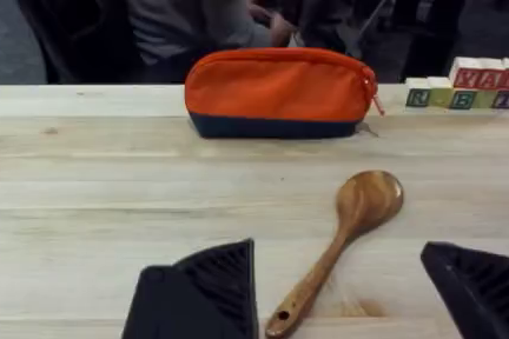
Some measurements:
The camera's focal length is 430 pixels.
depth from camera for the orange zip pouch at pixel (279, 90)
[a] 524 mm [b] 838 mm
[a]
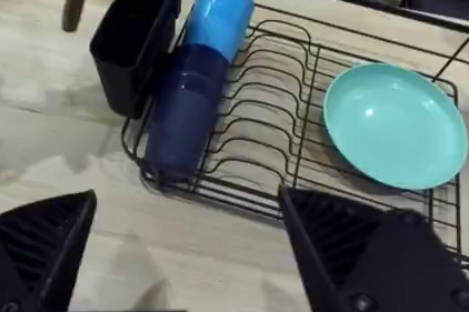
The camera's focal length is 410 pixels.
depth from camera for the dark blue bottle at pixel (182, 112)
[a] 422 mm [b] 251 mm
[a]
